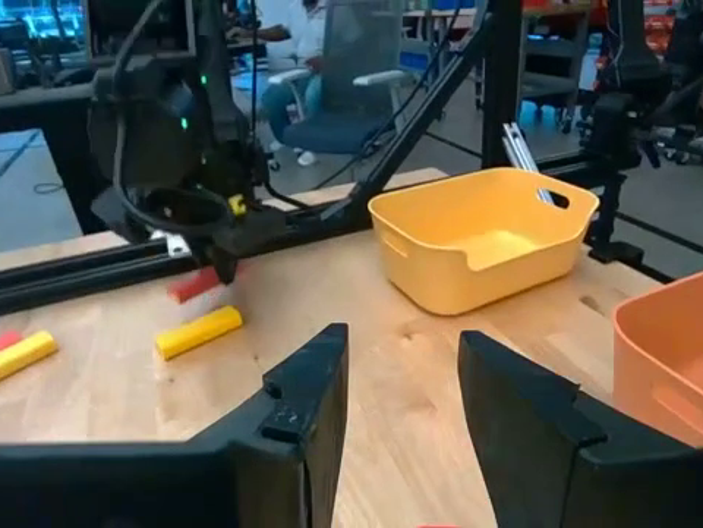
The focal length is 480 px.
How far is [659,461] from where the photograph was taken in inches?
1.71

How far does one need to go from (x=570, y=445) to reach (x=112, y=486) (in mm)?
52

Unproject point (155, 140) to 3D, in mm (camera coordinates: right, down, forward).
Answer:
(-126, -80, 312)

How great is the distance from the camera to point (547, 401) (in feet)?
0.23

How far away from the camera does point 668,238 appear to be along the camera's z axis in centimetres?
224.6

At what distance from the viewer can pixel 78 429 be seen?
349 mm

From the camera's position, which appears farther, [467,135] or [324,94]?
[467,135]

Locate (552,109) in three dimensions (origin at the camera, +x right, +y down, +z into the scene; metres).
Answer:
(1.710, -1.311, 3.946)

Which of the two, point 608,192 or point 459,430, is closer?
point 459,430

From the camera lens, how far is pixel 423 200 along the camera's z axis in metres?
0.51

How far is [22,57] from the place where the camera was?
99.5 cm

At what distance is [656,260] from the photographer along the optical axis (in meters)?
2.09

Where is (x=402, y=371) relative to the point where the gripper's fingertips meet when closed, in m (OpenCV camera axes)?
(0.026, 0.065, 0.266)

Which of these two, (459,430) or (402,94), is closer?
(459,430)

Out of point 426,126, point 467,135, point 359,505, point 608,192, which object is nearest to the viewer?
point 359,505

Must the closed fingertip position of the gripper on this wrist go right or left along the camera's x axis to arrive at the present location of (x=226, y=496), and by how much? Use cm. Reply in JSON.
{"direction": "left", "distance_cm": 2.4}

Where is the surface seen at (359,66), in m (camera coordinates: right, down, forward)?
(0.043, -0.981, 2.365)

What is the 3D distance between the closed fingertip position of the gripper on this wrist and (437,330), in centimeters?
31.6

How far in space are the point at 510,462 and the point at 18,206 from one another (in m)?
3.64

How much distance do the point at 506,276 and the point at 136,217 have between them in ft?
1.00

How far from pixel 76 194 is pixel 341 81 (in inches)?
67.21

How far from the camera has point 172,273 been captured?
0.55 m

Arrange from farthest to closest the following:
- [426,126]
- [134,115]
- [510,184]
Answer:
[426,126] > [510,184] > [134,115]

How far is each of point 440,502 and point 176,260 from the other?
397 mm

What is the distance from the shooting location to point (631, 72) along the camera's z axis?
676mm

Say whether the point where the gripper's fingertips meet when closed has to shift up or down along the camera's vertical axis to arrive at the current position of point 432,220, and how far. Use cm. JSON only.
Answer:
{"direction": "up", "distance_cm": 6.8}

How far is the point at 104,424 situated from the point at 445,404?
249 mm
